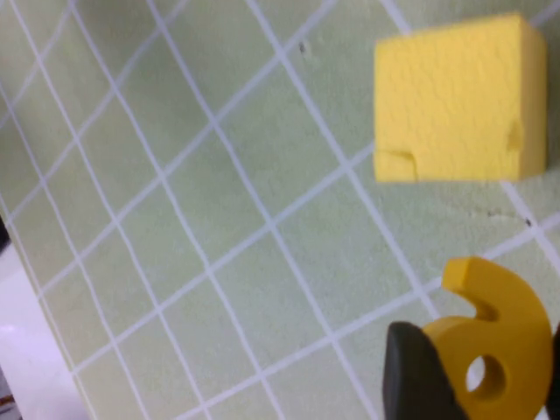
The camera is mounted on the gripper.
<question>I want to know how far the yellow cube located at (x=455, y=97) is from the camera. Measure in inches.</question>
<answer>4.9</answer>
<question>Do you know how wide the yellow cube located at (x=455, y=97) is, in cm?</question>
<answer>4.6</answer>
